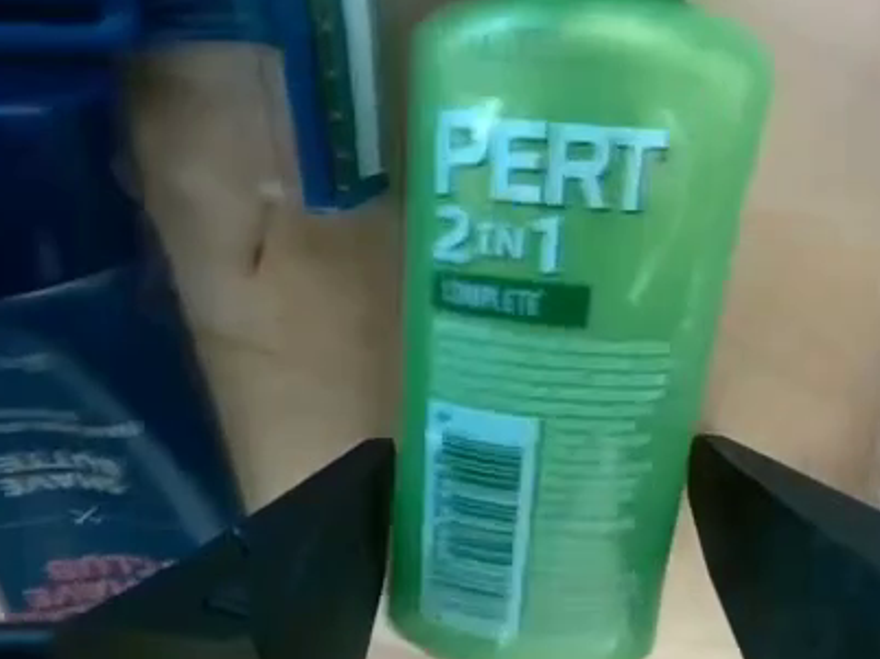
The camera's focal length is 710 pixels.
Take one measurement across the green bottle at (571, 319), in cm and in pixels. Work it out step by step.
Real span: about 3.4 cm
Edge pixels: (406, 313), (717, 326)
Apparent span = sqrt((717 - 406)^2 + (326 - 313)^2) = 311 px
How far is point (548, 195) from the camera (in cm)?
6.7
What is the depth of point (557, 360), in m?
0.07
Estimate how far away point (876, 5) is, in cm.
8.4
